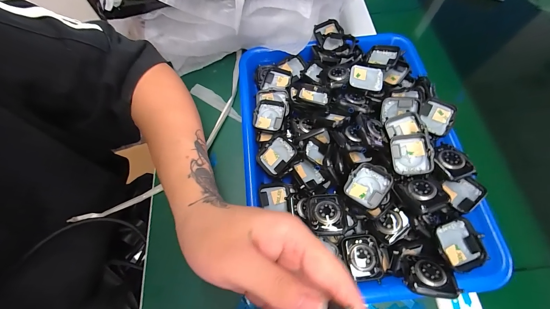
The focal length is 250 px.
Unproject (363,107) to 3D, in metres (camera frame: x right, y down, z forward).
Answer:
(0.102, -0.054, 0.284)

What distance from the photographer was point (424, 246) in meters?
0.249

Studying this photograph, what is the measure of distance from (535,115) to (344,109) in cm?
210.8

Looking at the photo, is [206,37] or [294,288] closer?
[294,288]

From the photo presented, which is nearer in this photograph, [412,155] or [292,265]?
[292,265]

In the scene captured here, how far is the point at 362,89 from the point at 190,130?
20.5 centimetres

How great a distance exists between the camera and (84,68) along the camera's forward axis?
238 millimetres

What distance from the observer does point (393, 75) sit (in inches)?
12.64

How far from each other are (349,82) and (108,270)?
14.81 inches

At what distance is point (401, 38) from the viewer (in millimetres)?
351

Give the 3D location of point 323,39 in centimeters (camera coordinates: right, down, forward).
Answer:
(6.9, -16.5, 35.2)

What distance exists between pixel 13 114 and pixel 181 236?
18.6 cm

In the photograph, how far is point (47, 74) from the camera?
0.711ft

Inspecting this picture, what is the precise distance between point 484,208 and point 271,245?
0.231m

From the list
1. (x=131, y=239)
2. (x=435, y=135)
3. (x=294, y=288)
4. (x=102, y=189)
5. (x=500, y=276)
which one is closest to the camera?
(x=294, y=288)

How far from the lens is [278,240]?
0.158 m

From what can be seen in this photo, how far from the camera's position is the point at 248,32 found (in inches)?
13.77

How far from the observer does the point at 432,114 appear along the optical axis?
297mm

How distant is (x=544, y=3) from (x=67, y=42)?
0.841 metres

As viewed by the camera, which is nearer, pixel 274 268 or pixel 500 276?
pixel 274 268

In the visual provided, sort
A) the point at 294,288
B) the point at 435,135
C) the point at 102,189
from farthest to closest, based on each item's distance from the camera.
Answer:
the point at 102,189 → the point at 435,135 → the point at 294,288

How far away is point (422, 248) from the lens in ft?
0.821

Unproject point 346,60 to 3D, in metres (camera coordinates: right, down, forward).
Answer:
(0.095, -0.126, 0.329)
